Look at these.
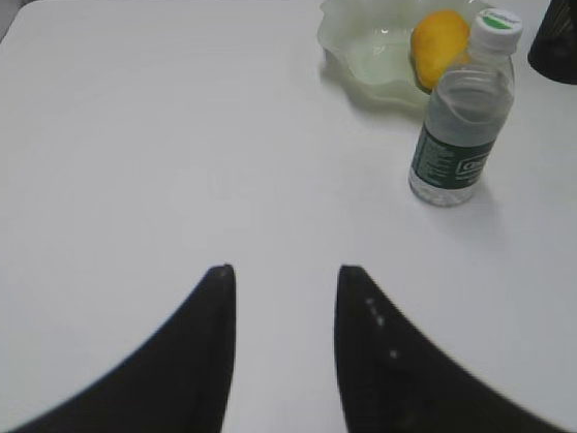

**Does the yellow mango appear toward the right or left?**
Right

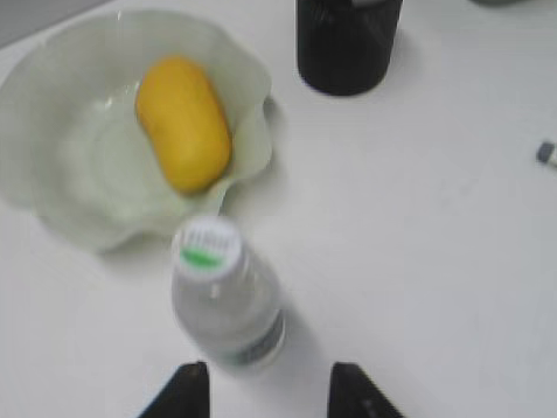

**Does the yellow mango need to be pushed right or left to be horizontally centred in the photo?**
Right

